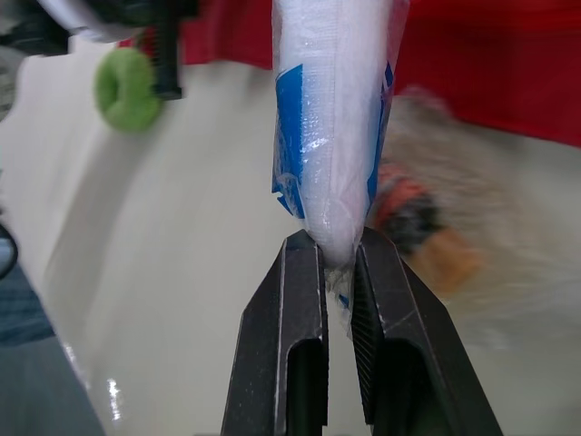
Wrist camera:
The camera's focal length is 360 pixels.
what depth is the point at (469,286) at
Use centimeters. 11.3 cm
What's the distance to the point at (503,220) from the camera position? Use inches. 4.3 in
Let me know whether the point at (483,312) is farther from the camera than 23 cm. no
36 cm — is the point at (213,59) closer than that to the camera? yes
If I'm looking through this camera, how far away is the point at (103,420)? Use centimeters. 23.2 cm
